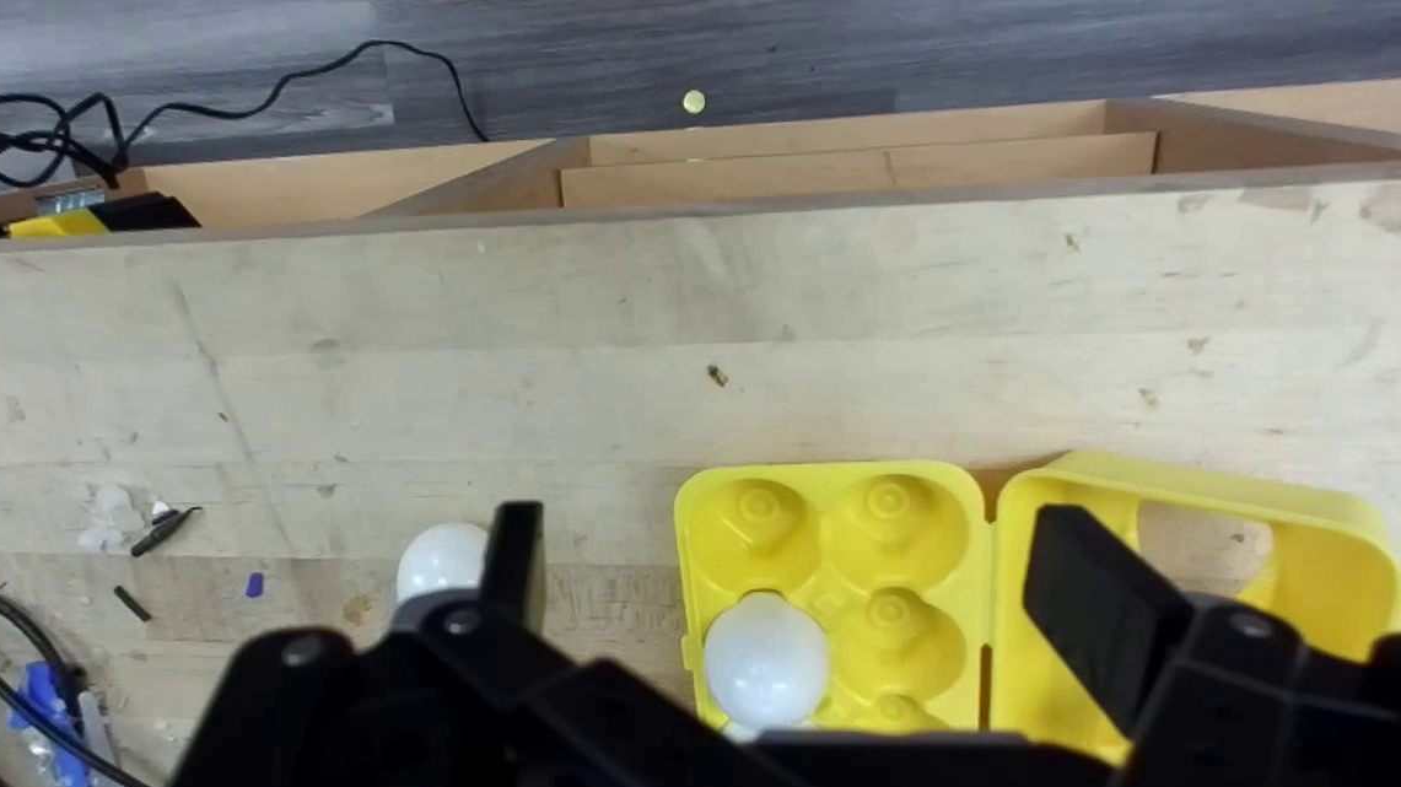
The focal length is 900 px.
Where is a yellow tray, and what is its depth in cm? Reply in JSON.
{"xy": [863, 538], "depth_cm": 33.3}
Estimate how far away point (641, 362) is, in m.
0.326
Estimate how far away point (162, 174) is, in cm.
121.3
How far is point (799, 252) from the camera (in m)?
0.300
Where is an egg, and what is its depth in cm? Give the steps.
Position in the image: (765, 642)
Opposite edges: (704, 670), (828, 651)
Size in the image = sqrt((828 - 704)^2 + (670 - 651)^2) = 125 px
Real size ≈ 4.3 cm
Depth = focal length * real size / size in the image = 900 * 4.3 / 125 = 31.0 cm
